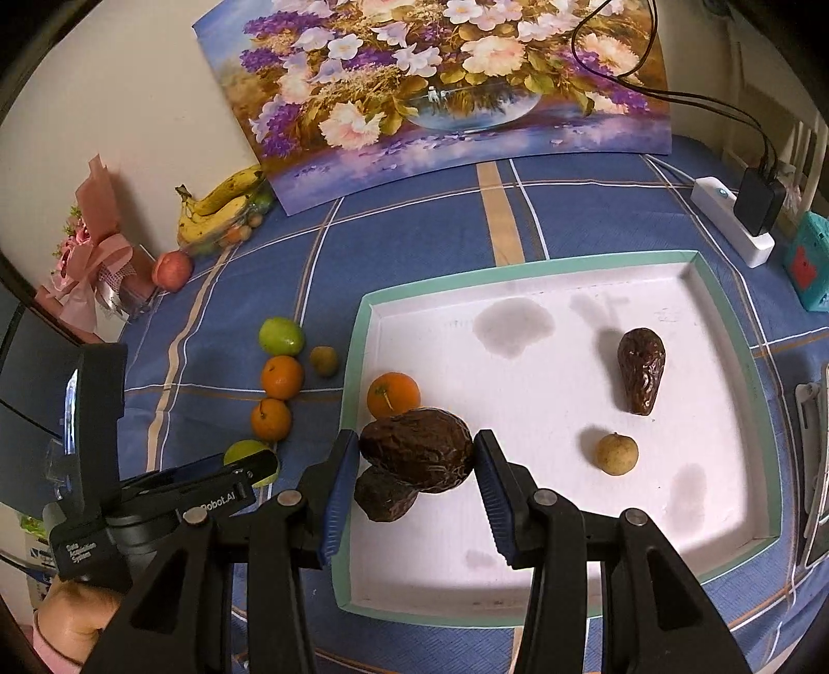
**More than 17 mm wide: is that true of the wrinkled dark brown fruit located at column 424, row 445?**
yes

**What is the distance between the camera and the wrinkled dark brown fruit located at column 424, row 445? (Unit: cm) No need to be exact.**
I'd estimate 11 cm.

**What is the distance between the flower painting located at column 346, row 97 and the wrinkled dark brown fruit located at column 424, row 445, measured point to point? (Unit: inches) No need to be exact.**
About 16 in, straight-line.

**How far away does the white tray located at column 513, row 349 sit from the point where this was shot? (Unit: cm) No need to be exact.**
About 22 cm from the camera.

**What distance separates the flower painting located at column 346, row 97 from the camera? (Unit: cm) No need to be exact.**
Around 29 cm.

